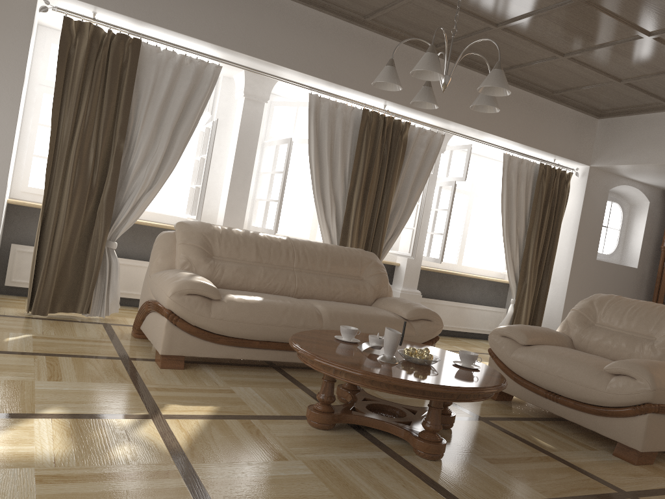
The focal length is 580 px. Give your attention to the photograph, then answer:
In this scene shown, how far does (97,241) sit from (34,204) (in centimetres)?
72

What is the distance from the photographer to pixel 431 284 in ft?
22.8

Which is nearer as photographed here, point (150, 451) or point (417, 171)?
point (150, 451)

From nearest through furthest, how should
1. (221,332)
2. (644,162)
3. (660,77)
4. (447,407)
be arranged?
1. (447,407)
2. (221,332)
3. (660,77)
4. (644,162)

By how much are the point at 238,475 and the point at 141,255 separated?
3.56 metres

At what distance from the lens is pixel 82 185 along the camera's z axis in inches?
171

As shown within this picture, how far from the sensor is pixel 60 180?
4.25 m

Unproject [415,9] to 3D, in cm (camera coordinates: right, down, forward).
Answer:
(67, -196, 469)

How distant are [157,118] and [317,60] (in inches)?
57.3

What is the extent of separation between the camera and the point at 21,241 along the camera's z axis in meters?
4.88

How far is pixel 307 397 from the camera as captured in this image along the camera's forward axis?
133 inches

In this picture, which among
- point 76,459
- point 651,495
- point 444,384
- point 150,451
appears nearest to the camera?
point 76,459

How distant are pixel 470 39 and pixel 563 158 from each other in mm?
2159

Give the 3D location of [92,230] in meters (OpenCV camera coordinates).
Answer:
(-1.88, -0.14, 4.51)

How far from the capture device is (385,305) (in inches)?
180

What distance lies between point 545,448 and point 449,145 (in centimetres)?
448

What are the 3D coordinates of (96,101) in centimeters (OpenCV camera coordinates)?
(-177, -111, 433)

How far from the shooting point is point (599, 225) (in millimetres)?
6915

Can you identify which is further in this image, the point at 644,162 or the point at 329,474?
the point at 644,162

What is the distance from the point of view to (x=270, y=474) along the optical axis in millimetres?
2247

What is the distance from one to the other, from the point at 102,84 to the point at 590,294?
580 centimetres

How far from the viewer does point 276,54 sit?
4828 millimetres

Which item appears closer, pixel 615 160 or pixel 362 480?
pixel 362 480
